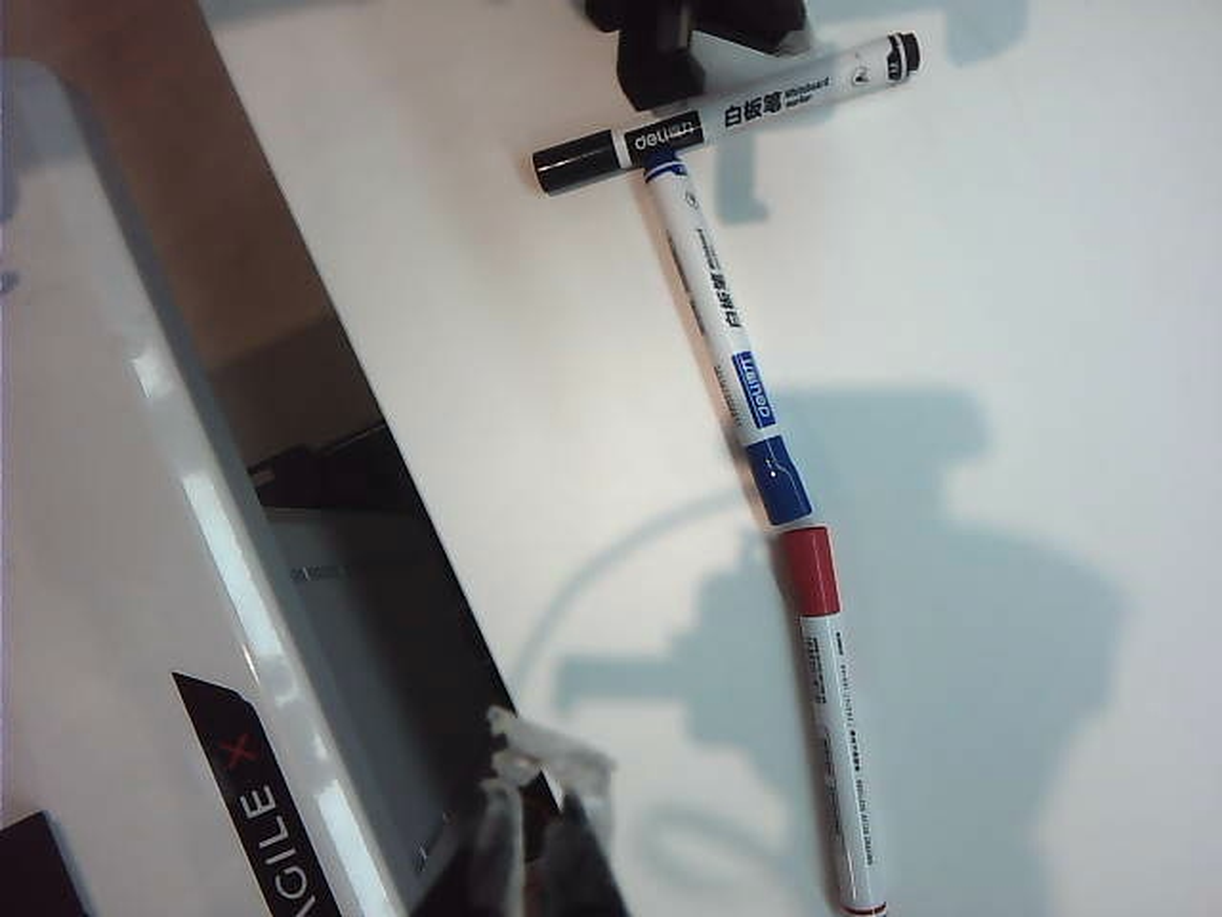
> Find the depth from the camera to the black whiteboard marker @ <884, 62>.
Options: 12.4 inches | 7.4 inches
12.4 inches
